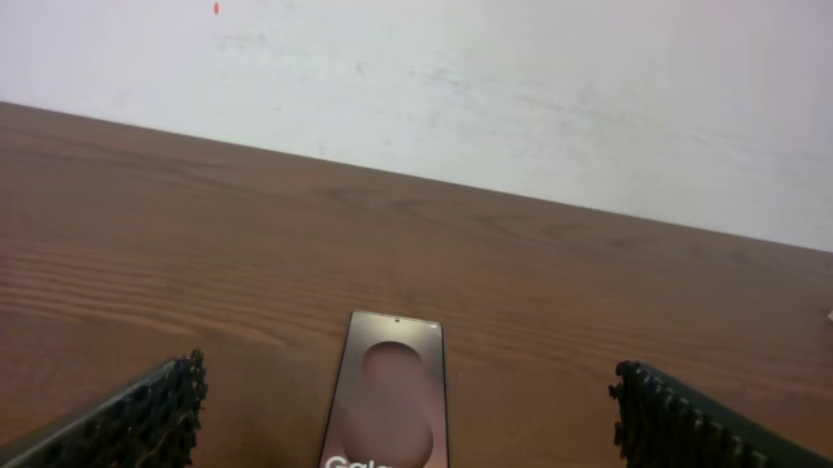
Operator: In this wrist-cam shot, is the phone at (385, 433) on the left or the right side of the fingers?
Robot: left
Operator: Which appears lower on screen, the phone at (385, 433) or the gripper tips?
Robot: the phone at (385, 433)
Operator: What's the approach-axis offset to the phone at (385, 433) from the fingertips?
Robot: 11.4 cm
